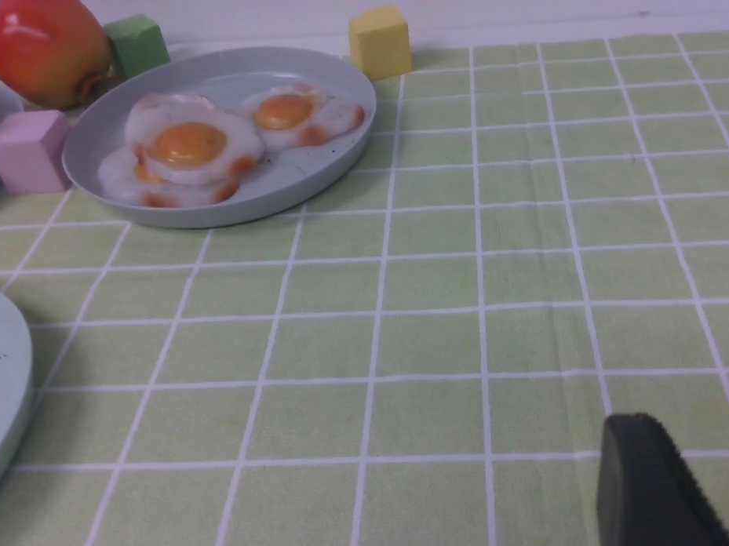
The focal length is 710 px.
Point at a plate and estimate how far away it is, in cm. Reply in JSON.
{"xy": [224, 75], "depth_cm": 50.1}
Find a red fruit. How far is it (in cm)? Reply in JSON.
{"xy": [43, 40], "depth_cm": 44.8}
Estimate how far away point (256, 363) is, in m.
0.31
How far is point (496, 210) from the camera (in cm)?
38.0
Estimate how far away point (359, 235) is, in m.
0.37
